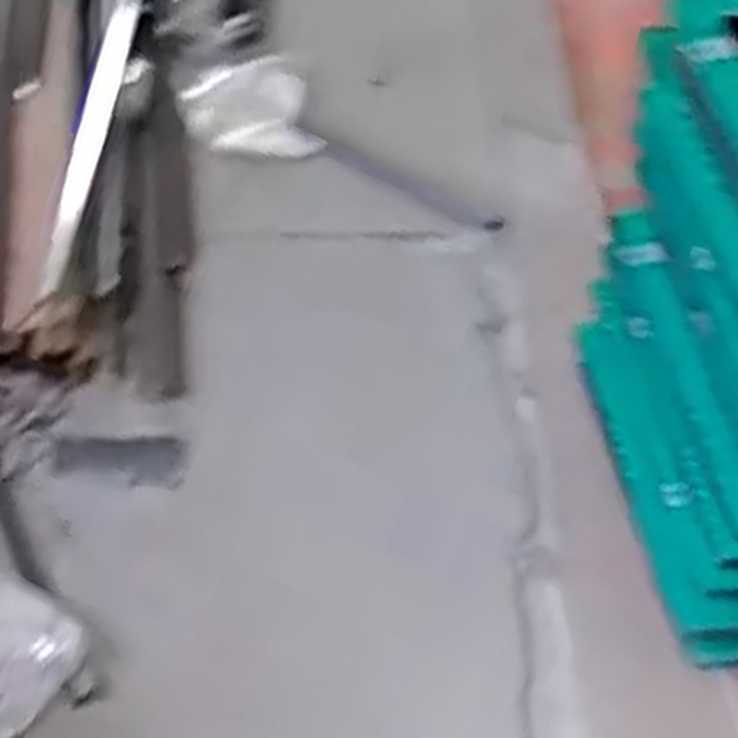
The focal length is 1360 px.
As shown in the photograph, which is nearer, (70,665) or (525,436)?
(70,665)

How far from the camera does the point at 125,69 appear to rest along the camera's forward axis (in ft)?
7.456

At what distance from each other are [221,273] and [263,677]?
0.670 m

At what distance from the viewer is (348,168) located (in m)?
2.145

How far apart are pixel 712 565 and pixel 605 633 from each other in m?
0.234

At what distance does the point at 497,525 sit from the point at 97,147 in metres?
0.922

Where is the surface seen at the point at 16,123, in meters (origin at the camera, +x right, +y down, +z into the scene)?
(-0.570, -0.396, 2.195)

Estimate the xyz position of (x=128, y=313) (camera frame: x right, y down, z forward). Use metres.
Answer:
(-0.355, -0.081, 1.992)

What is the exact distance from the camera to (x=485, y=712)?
1609 millimetres

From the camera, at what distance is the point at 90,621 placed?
163.6 cm

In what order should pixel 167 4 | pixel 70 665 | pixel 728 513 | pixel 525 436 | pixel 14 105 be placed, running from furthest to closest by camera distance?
pixel 167 4, pixel 14 105, pixel 525 436, pixel 70 665, pixel 728 513

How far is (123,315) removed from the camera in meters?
1.985

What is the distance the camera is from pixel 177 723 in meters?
1.565

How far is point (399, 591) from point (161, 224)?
0.799m

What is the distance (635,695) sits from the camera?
1651 millimetres

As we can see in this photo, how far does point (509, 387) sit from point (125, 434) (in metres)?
0.552

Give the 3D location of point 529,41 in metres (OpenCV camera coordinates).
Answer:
(0.286, -0.589, 2.521)

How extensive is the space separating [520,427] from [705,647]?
45.2 cm

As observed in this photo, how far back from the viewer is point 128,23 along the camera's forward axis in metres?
2.354

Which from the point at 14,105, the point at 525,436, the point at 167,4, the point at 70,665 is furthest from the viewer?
the point at 167,4

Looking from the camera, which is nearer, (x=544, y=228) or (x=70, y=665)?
(x=70, y=665)

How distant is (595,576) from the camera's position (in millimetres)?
1772

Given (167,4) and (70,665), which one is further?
(167,4)
